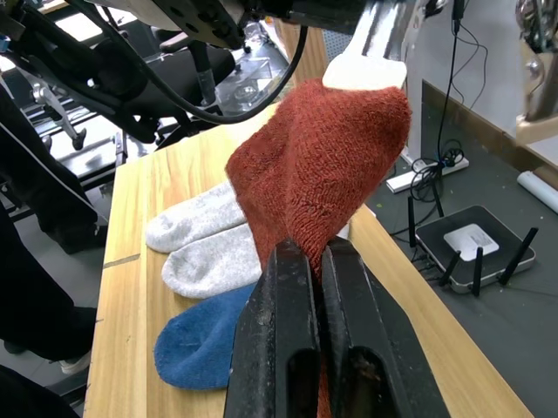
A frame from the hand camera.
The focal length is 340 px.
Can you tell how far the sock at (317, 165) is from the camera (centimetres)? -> 8.7 centimetres.
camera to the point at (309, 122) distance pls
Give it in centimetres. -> 9.0 centimetres.
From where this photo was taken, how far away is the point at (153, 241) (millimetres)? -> 381 millimetres.
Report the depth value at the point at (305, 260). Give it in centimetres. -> 8.0 centimetres.
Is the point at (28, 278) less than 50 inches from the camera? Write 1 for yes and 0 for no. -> 1
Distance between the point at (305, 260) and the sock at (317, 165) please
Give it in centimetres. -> 2.5 centimetres.
